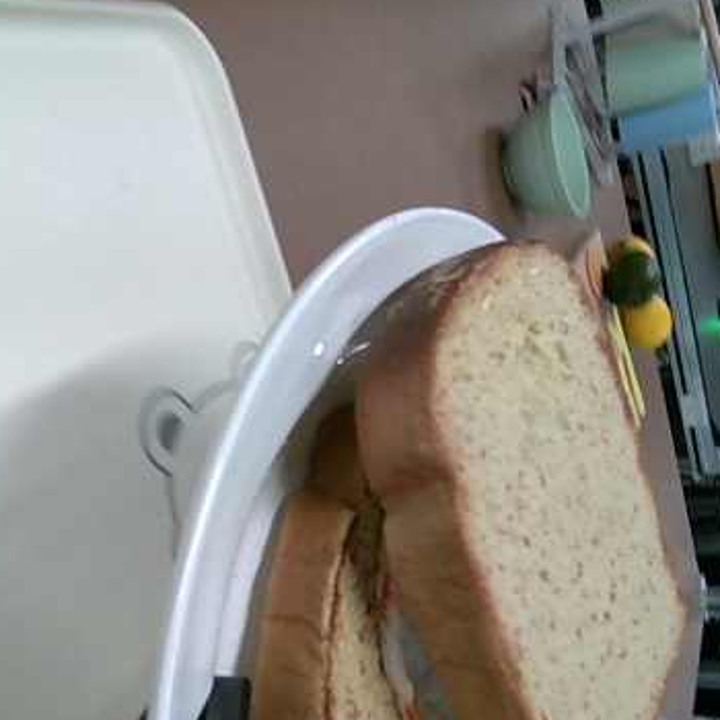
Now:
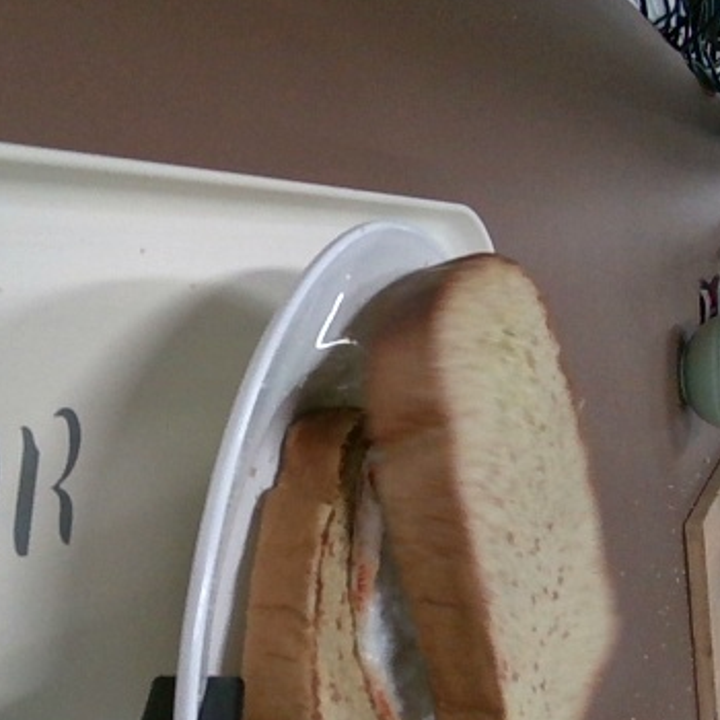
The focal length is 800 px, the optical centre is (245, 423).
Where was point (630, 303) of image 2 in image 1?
[424, 103]
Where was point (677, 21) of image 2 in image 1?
out of view
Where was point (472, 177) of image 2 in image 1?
out of view
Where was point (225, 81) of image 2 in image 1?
out of view
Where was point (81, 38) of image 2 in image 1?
out of view
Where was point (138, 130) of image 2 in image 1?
out of view
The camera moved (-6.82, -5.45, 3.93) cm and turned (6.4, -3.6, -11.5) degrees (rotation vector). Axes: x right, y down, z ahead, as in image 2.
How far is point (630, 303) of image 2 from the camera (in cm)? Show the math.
Same point in image 1: (424, 103)
Lens distortion: small
With the camera's turn undone = (424, 103) rotated by (-6.4, 3.6, 11.5) degrees = (521, 243)
Parallax in x = 521 - 630 = -109 px
Pixels from centre = 521 - 245 = 276 px
Depth = (focal length × move right - pixels from centre × move ahead) / parallax = (800 × (-6.82) - 276 × 3.93) / (-109) = (-5456 - 1084.68) / (-109) = -6540.68 / (-109) = 60.0 cm
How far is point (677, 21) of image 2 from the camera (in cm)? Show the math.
Same point in image 1: out of view, so can't triangulate
Depth by eye ≈ 81.2 cm
